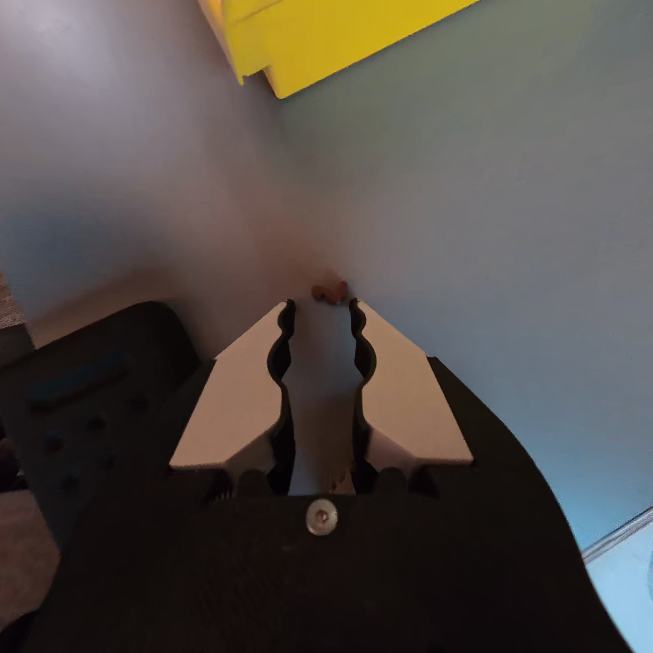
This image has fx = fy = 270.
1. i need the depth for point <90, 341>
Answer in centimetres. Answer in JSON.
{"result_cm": 13.6}
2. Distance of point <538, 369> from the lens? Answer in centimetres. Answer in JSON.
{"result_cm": 15.7}
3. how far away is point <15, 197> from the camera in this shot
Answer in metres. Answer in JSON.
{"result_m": 0.154}
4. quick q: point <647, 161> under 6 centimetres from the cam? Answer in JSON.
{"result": false}
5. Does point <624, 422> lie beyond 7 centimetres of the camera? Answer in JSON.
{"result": true}
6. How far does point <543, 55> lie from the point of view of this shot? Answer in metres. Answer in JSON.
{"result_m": 0.156}
